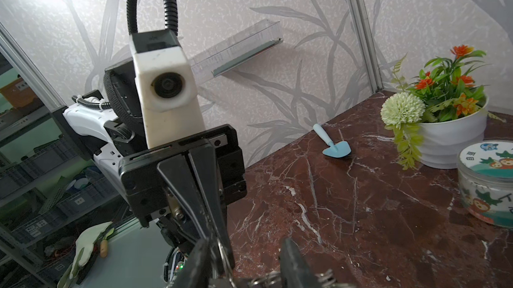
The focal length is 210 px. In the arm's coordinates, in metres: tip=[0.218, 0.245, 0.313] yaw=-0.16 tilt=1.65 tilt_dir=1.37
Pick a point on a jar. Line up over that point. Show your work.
Jar: pixel (487, 189)
Where the gripper would land: below the picture
Offset right in the picture ≈ 0.270 m
Offset up in the picture ≈ 0.167 m
Picture right, in the arm's axes = (cos(yaw), sin(yaw)) = (cos(-0.16), sin(-0.16)) = (0.987, -0.159)
Picture up, in the arm's axes = (-sin(yaw), cos(yaw)) = (0.159, 0.987)
Move = offset right × picture right + offset up × picture up = 0.270 × (0.987, -0.159) + 0.167 × (0.159, 0.987) = (0.293, 0.122) m
Goal = tip + move = (0.218, 0.245) + (0.293, 0.122) = (0.511, 0.367) m
Distance to move = √(0.293² + 0.122²) = 0.317 m
Lined up to begin with (within 0.02 m)? 0.317 ≥ 0.02, so no
